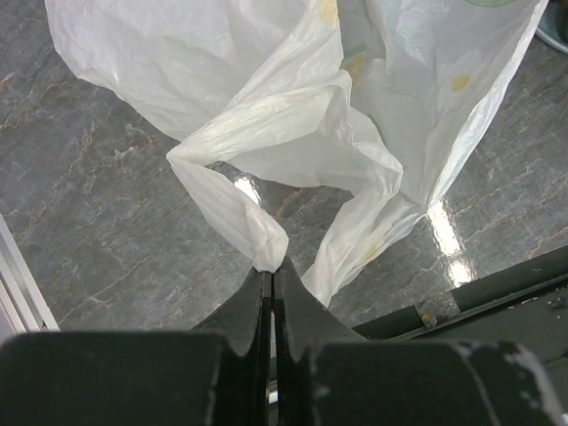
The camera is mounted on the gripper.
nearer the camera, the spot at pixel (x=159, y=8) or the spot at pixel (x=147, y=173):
the spot at pixel (x=159, y=8)
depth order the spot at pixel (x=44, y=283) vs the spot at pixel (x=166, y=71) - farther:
the spot at pixel (x=44, y=283)
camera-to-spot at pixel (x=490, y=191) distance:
33cm
